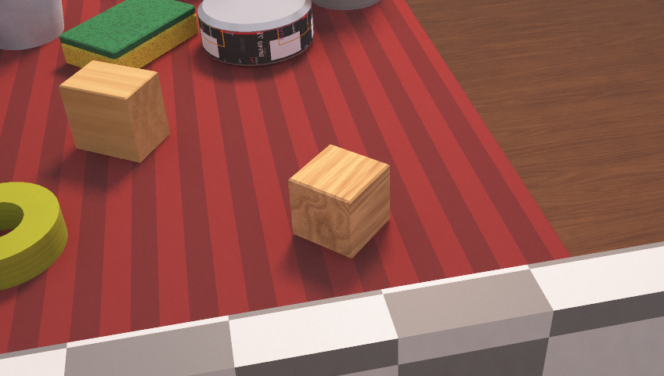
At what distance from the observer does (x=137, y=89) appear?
1.556 ft

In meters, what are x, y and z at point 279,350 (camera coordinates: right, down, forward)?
(-0.014, 0.045, 0.223)

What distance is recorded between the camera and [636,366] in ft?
0.833

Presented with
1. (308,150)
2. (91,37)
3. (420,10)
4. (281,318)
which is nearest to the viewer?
(281,318)

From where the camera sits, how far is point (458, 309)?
0.761 feet

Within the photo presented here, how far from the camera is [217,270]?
413 mm

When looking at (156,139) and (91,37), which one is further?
(91,37)

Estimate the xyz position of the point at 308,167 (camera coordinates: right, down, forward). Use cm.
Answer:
(-1.2, -1.1, 41.7)

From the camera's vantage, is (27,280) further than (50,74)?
No

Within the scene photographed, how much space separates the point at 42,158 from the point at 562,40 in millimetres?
1714

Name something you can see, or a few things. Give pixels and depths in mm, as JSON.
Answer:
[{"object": "cube", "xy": [340, 200], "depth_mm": 395}, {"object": "block", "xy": [115, 110], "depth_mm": 474}]

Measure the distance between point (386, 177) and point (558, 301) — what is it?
0.632ft

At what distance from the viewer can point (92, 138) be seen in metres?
0.497

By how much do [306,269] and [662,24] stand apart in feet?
6.232

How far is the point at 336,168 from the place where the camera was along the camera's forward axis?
0.416 m

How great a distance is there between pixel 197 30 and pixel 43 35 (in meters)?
0.120

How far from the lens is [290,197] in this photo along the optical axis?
41.7 cm

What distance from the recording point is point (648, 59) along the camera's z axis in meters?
1.905
